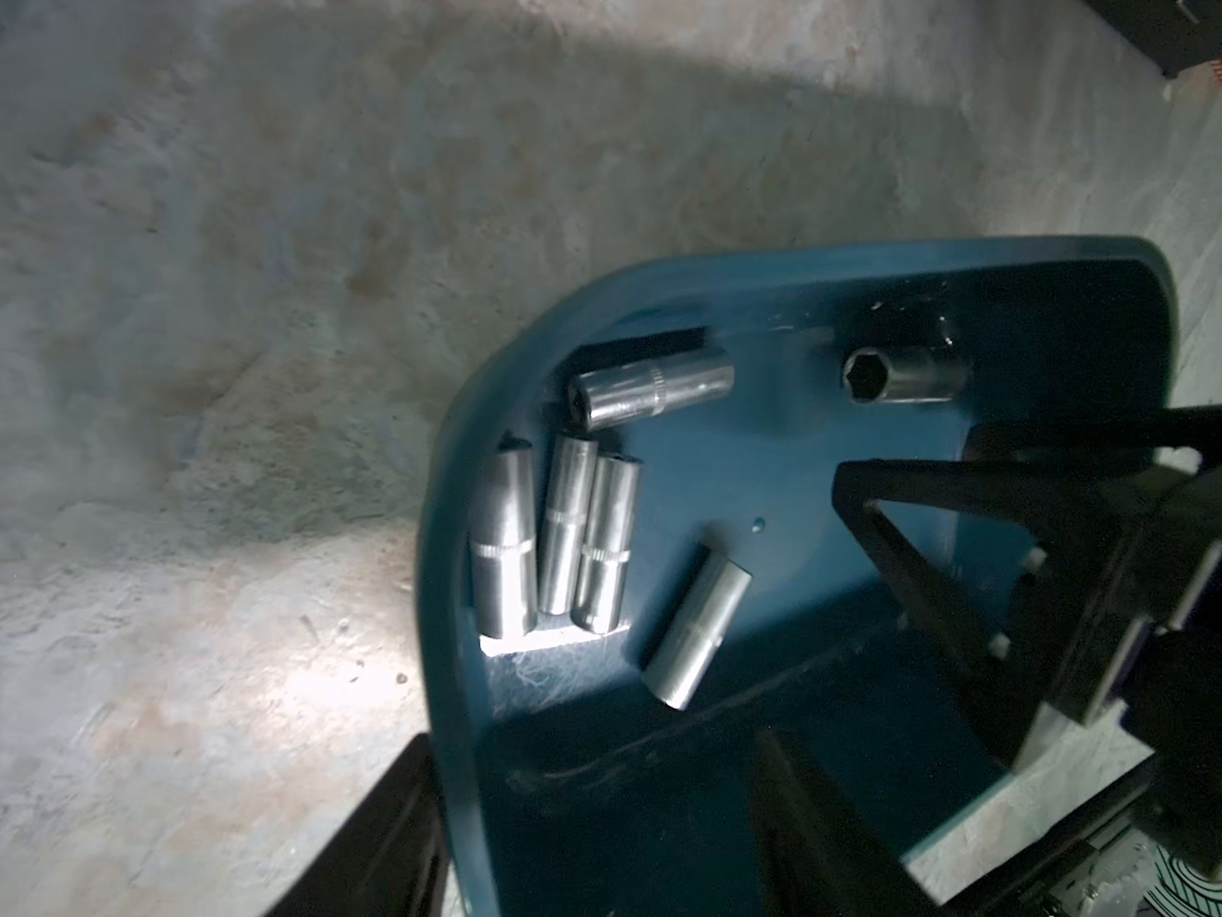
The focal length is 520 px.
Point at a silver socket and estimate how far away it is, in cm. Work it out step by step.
Pixel: (616, 475)
Endpoints: (592, 632), (621, 455)
Size in the image = √((621 - 592)² + (632 - 455)²) = 179 px
Actual size ≈ 5.1 cm
Depth = focal length × actual size / size in the image = 520 × 5.1 / 179 = 14.8 cm
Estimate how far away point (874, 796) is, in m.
0.174
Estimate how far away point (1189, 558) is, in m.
0.097
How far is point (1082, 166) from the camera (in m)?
0.239
